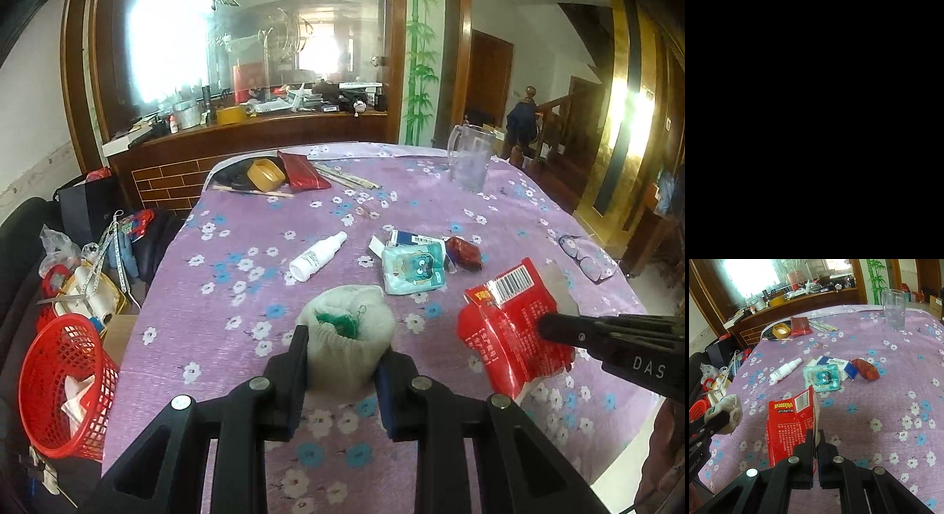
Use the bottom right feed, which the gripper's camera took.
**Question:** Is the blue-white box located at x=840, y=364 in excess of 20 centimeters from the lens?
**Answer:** Yes.

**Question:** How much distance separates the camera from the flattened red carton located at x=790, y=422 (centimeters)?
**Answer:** 14.0 centimeters.

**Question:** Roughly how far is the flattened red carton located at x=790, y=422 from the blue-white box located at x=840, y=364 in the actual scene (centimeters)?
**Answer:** 19.8 centimeters.

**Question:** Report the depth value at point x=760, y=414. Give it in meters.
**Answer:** 0.305 meters.

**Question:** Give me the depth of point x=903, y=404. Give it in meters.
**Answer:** 0.226 meters.

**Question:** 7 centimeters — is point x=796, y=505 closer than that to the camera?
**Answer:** No.

